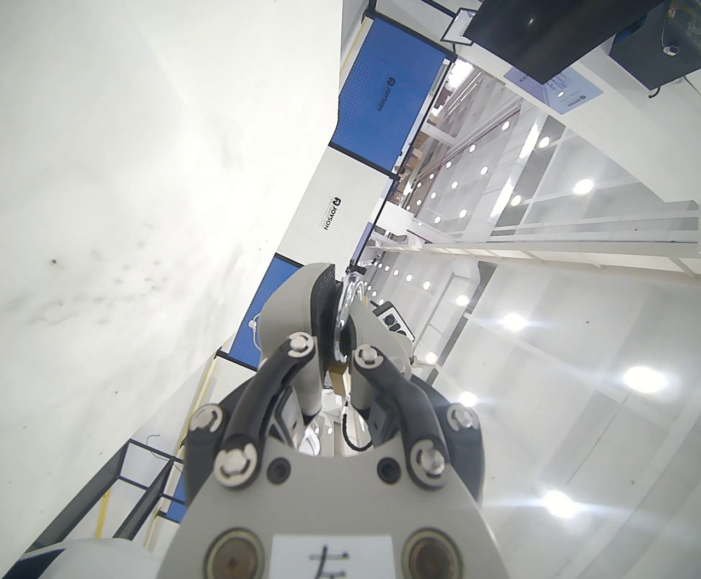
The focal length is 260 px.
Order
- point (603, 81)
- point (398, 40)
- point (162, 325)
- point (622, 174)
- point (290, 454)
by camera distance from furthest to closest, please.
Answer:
point (622, 174)
point (398, 40)
point (603, 81)
point (162, 325)
point (290, 454)

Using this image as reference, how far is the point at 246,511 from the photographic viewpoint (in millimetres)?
52

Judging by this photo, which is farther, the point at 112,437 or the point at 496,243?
the point at 496,243

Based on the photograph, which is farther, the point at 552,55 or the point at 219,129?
the point at 552,55

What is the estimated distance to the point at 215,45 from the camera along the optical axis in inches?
5.58

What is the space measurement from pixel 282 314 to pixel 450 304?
615.7cm

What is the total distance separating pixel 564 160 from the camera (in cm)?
391.4

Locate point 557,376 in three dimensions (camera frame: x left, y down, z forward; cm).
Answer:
(-316.4, 126.3, 365.1)

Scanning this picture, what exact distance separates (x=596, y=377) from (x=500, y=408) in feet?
4.874

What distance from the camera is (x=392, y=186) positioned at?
2.891m

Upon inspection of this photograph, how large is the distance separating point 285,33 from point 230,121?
0.301ft

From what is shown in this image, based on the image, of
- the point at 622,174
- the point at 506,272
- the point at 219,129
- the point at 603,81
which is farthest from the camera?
the point at 506,272

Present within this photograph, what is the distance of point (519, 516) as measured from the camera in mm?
3524

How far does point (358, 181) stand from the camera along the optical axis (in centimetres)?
286.9

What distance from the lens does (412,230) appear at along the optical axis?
6.532m

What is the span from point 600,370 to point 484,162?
4.591m

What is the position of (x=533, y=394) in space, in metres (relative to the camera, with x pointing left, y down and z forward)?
(-2.966, 1.601, 3.879)

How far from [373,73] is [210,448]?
137.43 inches

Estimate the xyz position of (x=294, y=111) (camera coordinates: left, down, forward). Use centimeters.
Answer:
(5.5, -21.6, 30.9)

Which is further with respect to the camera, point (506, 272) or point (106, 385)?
point (506, 272)

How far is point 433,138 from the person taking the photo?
22.542 ft

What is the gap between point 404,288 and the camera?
7.261m

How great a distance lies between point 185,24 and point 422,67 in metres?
3.543
